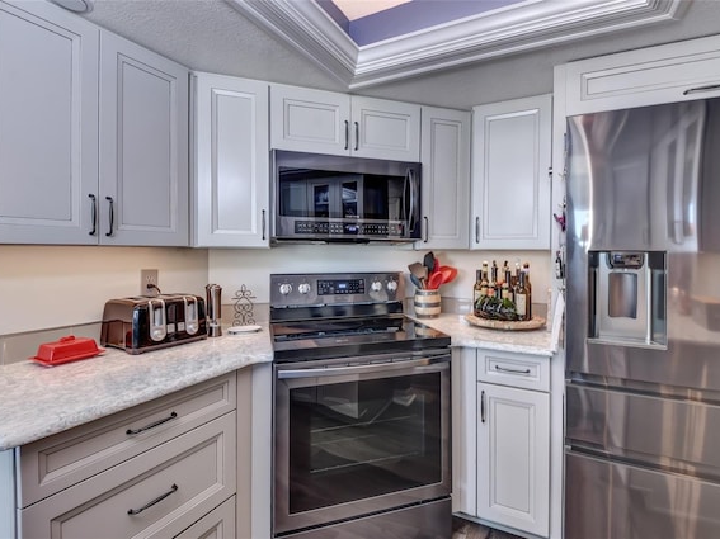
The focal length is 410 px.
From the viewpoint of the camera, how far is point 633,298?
1.56 m

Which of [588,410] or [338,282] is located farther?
[338,282]

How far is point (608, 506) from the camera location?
1.57 m

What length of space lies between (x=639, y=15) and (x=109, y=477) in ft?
7.12

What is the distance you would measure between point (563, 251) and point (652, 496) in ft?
3.26

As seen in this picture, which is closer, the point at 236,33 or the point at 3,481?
the point at 3,481

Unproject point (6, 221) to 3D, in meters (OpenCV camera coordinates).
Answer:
(-0.98, -0.13, 1.16)

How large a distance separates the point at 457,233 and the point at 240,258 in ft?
4.02

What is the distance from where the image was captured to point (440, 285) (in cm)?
248

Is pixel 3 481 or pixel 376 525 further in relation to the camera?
pixel 376 525

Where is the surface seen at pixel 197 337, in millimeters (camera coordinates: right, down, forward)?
(-682, 289, 1732)

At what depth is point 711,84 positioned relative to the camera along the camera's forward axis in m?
1.50

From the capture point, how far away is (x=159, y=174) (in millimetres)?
1644

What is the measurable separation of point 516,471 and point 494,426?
0.68 feet

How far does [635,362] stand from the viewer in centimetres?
151

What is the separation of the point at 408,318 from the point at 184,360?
4.15ft

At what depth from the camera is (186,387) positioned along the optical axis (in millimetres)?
1269

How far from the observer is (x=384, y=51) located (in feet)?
5.91

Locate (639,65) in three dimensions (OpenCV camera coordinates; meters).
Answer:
(1.13, -0.82, 1.62)

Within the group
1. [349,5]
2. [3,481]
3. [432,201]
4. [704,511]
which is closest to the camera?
[3,481]

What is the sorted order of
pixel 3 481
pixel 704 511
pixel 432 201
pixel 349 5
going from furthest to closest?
pixel 432 201 > pixel 349 5 > pixel 704 511 > pixel 3 481

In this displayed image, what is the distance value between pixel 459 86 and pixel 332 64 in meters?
0.65

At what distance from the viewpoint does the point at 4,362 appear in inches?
53.1
